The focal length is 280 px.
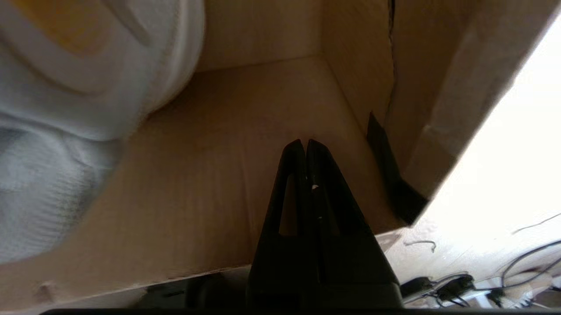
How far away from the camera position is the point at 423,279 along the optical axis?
59.8cm

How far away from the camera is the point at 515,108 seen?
10.27 inches

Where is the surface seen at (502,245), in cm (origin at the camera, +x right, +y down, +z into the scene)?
(44.1, 17.4, 55.8)

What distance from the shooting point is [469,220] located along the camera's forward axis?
1.484 feet

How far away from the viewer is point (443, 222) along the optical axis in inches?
17.22

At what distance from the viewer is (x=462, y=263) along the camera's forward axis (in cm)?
58.4

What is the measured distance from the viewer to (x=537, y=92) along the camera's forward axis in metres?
0.247

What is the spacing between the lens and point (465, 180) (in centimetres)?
36.0

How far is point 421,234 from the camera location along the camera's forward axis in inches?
17.60

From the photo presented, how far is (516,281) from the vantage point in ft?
2.416
